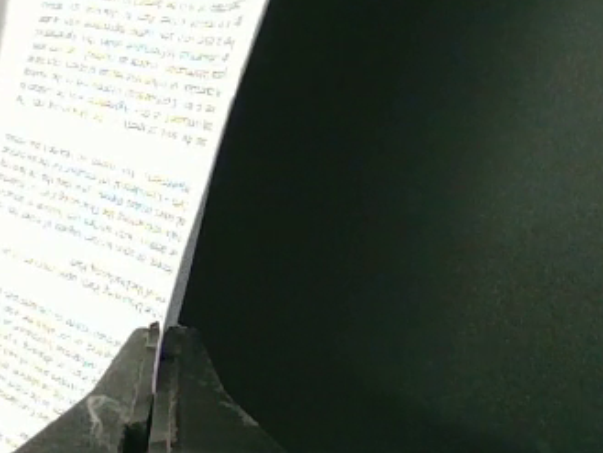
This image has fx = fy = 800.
<question>How far would I have to move to get from point (580, 145) to point (129, 288) in a straight line? Report lengths in centimetres. Just the number.</question>
<answer>12.0</answer>
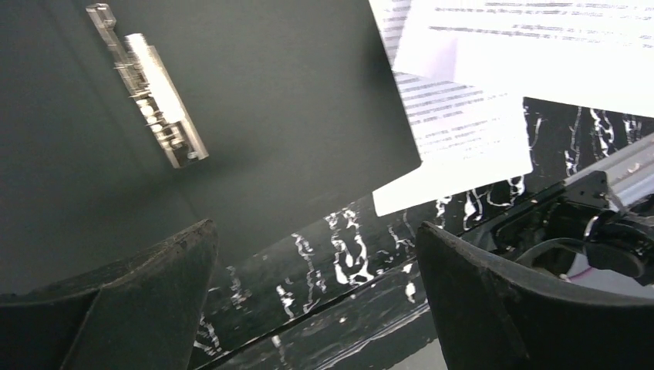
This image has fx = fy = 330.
<question>How far would I have to move to get from point (386, 186) to point (215, 204) in a straight line? Report lengths in centimetres. Just the number.</question>
<answer>17.8</answer>
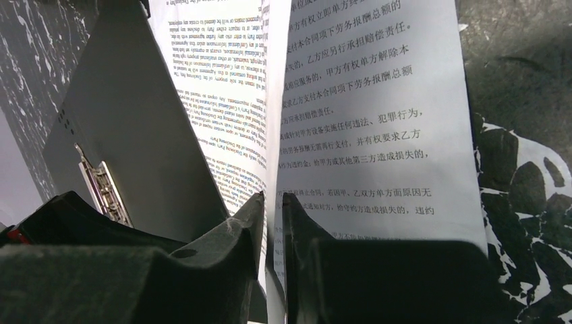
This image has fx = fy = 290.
<question>How far would I have to move to get from point (359, 171) to point (72, 66) in a straight line? Report lengths in centimetres. Just the number.</question>
<answer>36.9</answer>
